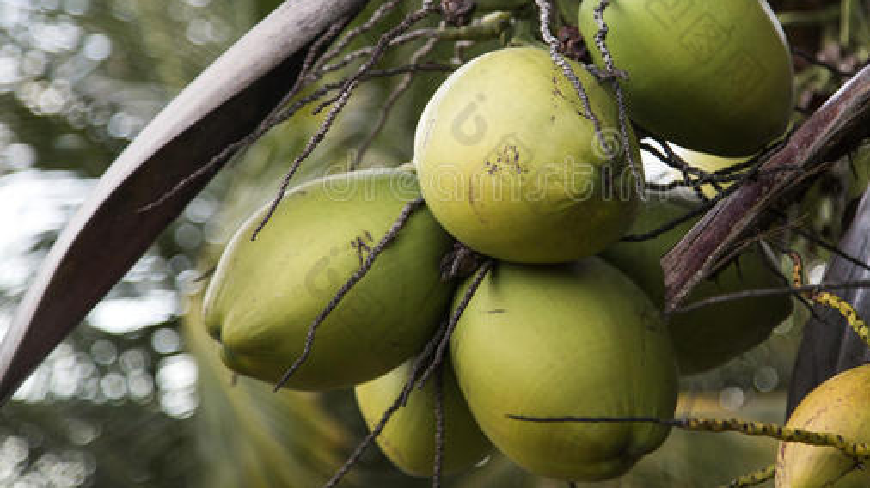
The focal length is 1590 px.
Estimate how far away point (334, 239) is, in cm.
137.4
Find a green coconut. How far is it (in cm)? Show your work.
Location: (317, 270)
Opposite edges: (219, 341), (439, 225)
Size in pixels = √((439 - 219)² + (341 - 225)²) = 249 px
Real size ≈ 21.5 cm
Depth = focal length × real size / size in pixels = 1590 × 21.5 / 249 = 137.3 cm
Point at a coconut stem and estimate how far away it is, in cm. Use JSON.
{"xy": [762, 432], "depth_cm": 118.3}
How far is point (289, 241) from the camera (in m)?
1.383
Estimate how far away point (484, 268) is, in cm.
136.5
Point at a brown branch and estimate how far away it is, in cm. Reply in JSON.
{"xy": [824, 134], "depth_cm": 139.1}
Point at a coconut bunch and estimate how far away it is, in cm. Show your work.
Location: (525, 239)
Opposite edges: (308, 389), (778, 28)
Size in pixels = √((778 - 308)² + (389 - 28)²) = 593 px
Real size ≈ 50.9 cm
Depth = focal length × real size / size in pixels = 1590 × 50.9 / 593 = 136.5 cm
